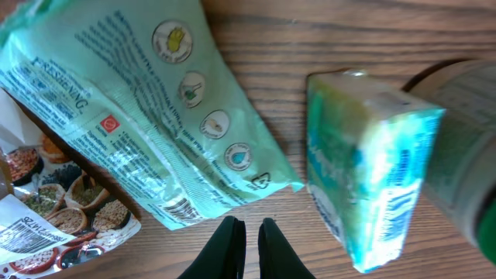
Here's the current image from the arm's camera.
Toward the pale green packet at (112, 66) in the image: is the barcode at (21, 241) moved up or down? up
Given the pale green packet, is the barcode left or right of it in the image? left
